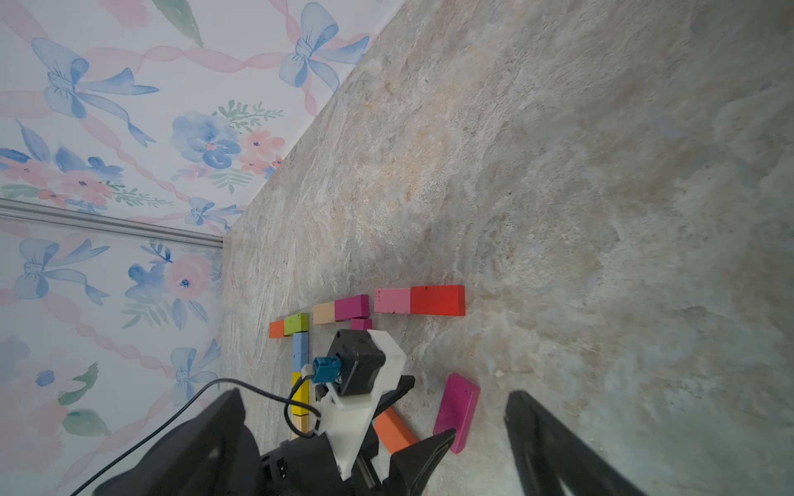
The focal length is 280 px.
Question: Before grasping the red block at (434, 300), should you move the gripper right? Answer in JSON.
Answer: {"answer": true}

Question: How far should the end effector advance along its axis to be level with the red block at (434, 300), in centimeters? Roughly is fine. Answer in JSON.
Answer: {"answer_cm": 19}

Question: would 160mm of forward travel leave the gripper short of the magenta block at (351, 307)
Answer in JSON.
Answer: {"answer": true}

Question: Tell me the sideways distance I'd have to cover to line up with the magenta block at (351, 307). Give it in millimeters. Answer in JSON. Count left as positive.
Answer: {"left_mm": 44}

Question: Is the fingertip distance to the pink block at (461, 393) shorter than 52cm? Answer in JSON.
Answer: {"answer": true}

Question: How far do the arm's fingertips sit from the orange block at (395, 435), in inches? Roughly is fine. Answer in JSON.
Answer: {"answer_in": 10}

